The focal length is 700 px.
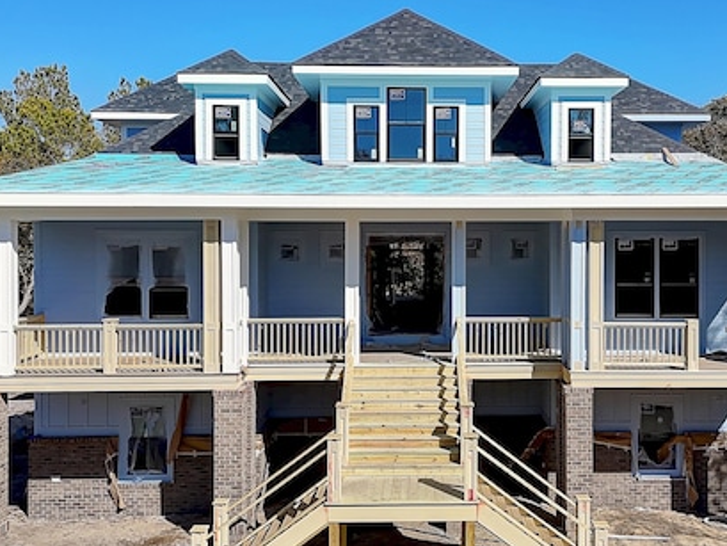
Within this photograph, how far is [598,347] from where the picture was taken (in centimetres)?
1259

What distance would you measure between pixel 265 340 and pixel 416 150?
5.15 m

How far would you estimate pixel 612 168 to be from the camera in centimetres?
1446

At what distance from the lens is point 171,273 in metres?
15.4

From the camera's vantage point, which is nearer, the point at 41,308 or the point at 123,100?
the point at 41,308

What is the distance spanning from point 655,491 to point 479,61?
9956mm

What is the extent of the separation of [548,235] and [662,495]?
6.06 metres

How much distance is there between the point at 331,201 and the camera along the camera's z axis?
12.8 meters

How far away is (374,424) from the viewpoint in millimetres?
12325

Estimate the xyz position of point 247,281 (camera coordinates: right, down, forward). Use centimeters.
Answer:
(-230, 17, 1451)

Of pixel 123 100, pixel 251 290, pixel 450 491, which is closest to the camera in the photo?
pixel 450 491

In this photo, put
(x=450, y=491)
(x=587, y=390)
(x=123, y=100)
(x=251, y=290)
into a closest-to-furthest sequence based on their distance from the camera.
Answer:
(x=450, y=491) → (x=587, y=390) → (x=251, y=290) → (x=123, y=100)

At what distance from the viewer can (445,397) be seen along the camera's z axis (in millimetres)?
12860

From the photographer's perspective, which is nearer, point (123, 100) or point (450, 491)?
point (450, 491)

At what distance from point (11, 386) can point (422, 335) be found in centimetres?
799

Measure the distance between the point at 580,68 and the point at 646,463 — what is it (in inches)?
341

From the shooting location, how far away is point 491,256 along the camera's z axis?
15.7 meters

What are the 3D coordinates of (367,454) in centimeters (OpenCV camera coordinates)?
(8, 303, 1192)

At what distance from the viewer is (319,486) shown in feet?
38.7

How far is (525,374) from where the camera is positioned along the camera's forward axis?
43.5 feet

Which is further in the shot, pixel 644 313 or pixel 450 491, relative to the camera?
pixel 644 313

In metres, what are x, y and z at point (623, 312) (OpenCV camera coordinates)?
(5.57, 0.84, 14.66)

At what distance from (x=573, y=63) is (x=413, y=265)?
6227 mm
